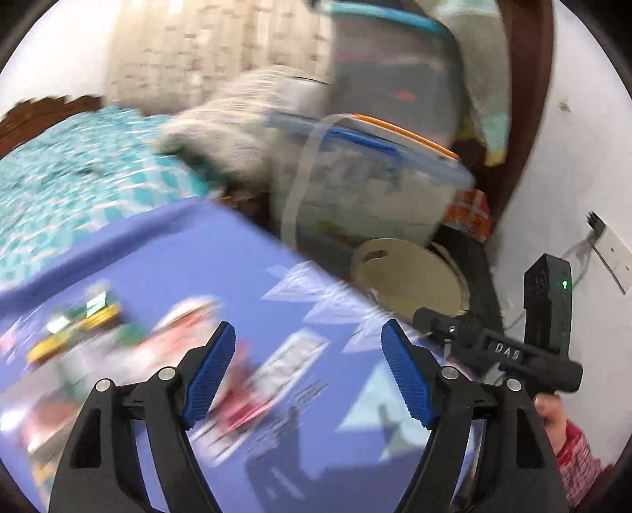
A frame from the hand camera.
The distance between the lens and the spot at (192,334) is 20.3 centimetres.
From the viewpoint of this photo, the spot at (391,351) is 10.4 centimetres away.
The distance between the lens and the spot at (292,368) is 23.4 centimetres.
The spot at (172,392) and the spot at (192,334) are 15.5 centimetres apart.
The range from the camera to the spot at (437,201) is 44.7 centimetres.
